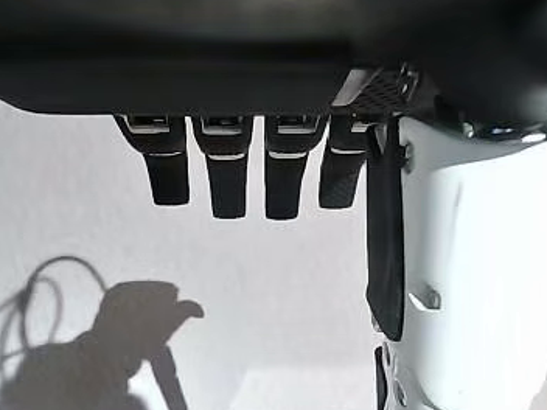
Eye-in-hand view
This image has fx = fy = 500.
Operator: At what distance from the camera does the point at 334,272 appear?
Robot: 58.9 centimeters, roughly.
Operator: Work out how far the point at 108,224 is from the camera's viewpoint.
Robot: It's about 52.3 centimeters away.
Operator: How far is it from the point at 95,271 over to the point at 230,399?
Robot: Just about 19.1 centimeters.
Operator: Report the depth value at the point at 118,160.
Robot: About 55.2 centimeters from the camera.
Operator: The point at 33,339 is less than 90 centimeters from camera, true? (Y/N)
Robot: Y
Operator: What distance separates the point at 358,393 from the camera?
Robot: Roughly 54.2 centimeters from the viewpoint.
